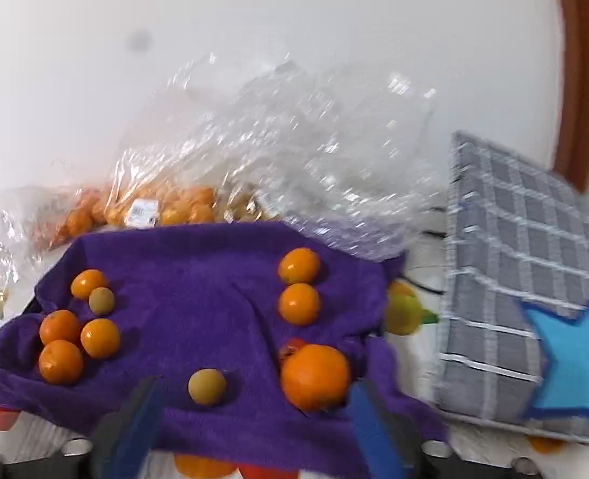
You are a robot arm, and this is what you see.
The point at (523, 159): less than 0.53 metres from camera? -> yes
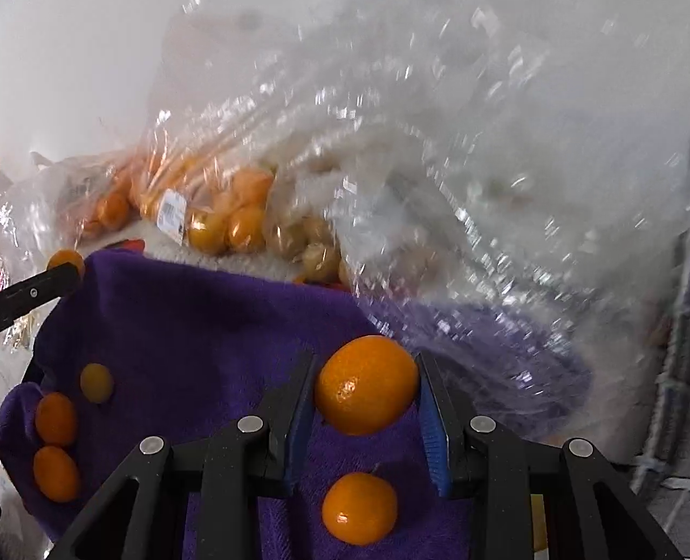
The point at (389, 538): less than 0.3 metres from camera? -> yes
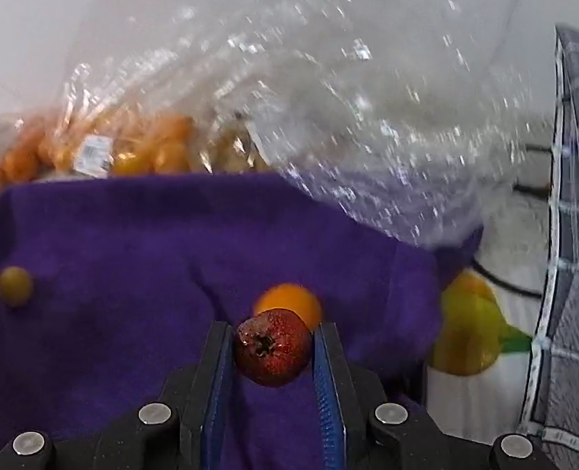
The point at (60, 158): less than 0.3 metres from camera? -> no
